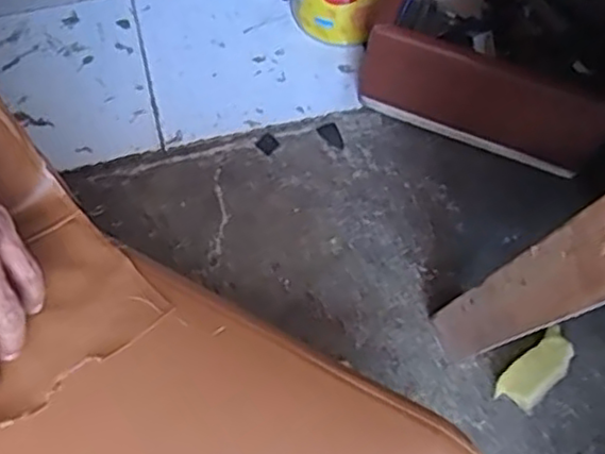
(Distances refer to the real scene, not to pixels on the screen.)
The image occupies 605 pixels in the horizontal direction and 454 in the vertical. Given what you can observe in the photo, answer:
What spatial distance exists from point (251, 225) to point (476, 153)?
29.8 cm

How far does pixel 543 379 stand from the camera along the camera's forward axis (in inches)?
27.98

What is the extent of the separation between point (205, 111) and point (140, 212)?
156 millimetres

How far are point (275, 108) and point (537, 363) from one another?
0.439 metres

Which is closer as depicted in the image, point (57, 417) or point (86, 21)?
point (57, 417)

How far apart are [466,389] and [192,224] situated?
359 millimetres

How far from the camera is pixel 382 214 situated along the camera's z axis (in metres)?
0.846

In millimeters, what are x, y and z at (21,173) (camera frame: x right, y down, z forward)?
(-201, -38, 495)

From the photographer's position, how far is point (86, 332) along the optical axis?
0.462m

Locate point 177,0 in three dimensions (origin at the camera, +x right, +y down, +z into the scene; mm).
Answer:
(-180, -323, 993)

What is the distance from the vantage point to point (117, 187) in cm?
88.2

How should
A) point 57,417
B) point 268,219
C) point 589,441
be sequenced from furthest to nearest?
point 268,219 > point 589,441 > point 57,417

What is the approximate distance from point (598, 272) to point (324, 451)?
0.653ft

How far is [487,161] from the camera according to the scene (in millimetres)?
882

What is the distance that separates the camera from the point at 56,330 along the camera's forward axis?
0.461 m

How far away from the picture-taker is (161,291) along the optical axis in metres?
0.489

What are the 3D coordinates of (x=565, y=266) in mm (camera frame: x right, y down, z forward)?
(170, 25, 465)

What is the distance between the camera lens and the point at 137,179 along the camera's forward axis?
86.9cm

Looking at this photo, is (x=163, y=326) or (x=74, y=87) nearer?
(x=163, y=326)

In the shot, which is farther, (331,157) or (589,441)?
(331,157)

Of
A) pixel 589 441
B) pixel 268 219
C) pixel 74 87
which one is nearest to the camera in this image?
pixel 589 441

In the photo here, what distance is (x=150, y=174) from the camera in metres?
0.865

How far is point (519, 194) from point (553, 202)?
0.040 meters
